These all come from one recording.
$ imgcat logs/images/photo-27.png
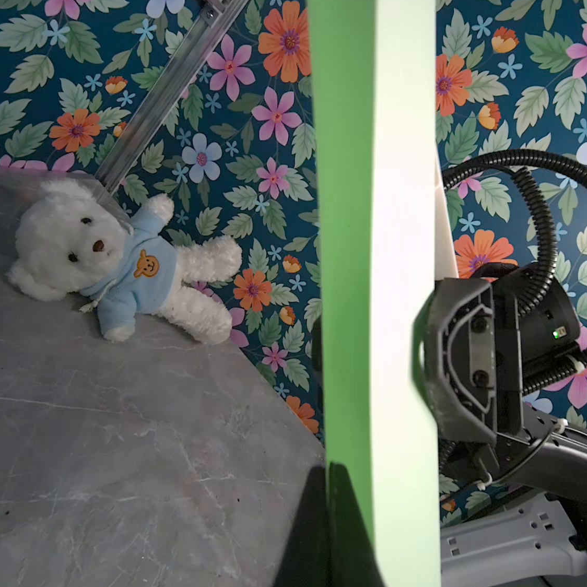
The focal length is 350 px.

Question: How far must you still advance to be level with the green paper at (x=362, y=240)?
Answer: 0.4 inches

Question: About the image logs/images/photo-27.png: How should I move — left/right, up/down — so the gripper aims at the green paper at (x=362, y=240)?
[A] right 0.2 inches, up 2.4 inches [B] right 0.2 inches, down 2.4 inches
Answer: [A]

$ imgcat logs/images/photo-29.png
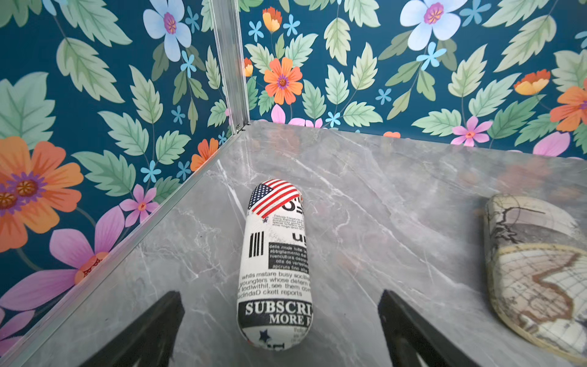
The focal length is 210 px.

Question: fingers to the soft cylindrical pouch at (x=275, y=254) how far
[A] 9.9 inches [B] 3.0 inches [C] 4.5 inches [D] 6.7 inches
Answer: [B]

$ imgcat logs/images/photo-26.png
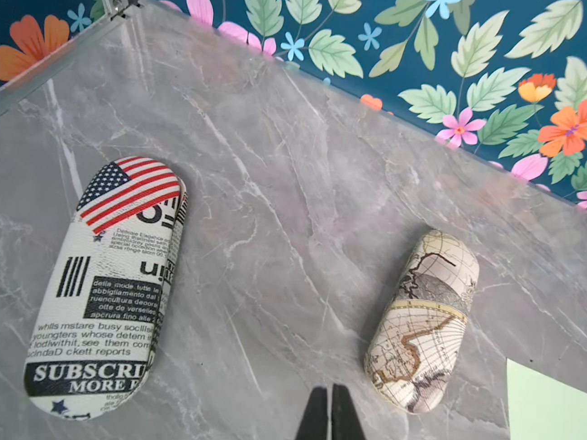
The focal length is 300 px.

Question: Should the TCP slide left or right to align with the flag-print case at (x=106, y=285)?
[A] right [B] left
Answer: [B]

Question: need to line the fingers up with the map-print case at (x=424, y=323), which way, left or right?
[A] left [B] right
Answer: [B]

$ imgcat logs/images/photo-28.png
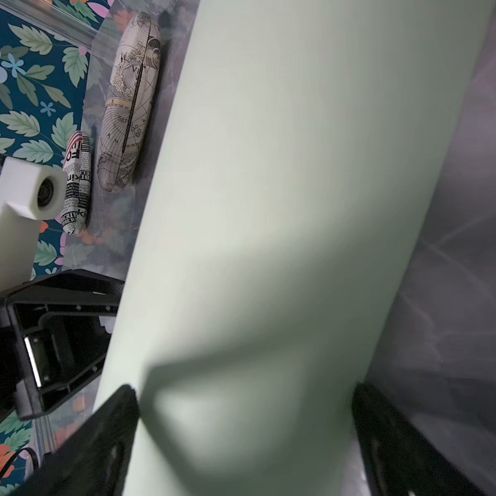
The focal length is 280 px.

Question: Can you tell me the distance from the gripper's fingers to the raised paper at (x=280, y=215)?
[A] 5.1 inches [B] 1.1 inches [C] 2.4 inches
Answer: [C]

